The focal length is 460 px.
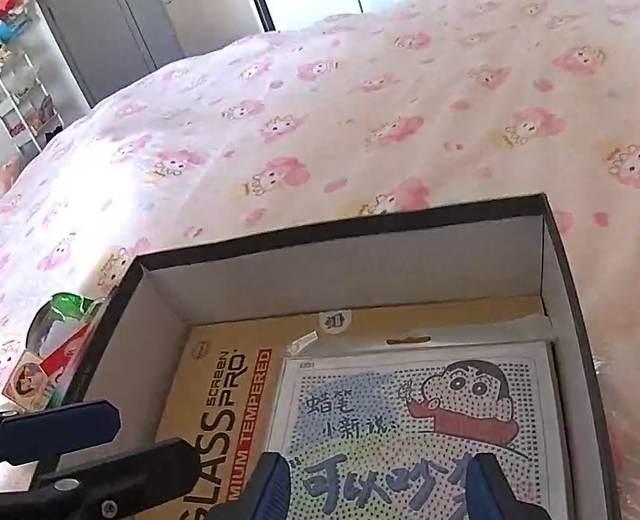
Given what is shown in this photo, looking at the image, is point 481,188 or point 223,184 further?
point 223,184

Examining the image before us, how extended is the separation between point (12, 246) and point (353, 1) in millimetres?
1596

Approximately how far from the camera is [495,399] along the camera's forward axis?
228mm

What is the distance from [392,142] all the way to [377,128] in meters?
0.051

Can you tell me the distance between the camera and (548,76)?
538 mm

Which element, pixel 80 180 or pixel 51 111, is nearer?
pixel 80 180

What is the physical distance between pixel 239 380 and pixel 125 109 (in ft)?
3.085

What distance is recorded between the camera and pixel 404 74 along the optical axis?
71.8 cm

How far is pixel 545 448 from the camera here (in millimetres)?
200

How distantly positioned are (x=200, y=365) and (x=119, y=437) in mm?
86

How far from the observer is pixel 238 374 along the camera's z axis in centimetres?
32.1

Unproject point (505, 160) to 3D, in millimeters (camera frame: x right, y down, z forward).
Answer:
(185, -108, 441)

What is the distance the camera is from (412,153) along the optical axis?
0.506 metres

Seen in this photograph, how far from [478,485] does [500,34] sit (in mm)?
838

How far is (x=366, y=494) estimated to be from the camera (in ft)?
0.706

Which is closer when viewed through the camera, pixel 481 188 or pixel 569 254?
pixel 569 254

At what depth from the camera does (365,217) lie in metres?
0.277

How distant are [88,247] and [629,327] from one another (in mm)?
634

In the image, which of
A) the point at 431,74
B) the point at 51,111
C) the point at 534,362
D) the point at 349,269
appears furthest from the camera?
the point at 51,111

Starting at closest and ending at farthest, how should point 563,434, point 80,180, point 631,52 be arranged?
point 563,434 → point 631,52 → point 80,180

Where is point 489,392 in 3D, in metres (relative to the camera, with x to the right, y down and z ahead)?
(0.092, 0.071, 0.232)

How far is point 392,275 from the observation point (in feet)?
0.995

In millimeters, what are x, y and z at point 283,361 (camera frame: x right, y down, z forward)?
(-24, 66, 299)
